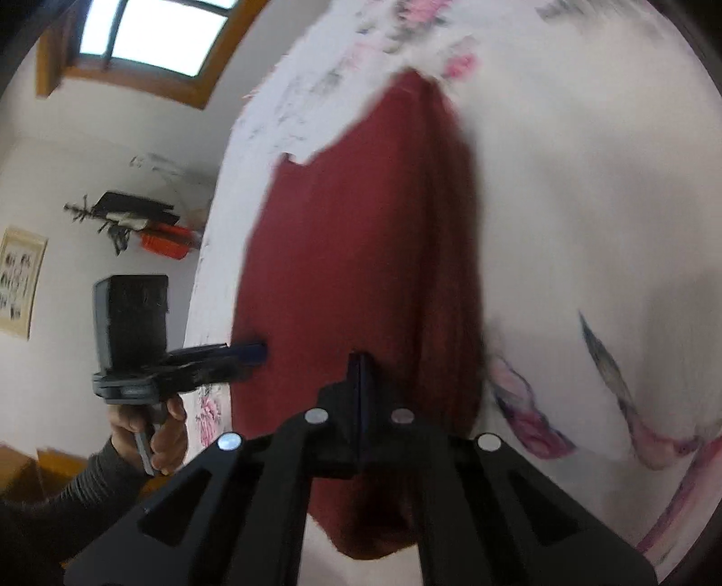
Taking depth into account, the spot at <299, 85> and the spot at <428, 434> are 32.0 in apart.
Between the spot at <299, 85> and the spot at <437, 276>, the object deeper in the scene is the spot at <299, 85>.
The estimated depth of the spot at <545, 391> from the camera is 3.4 in.
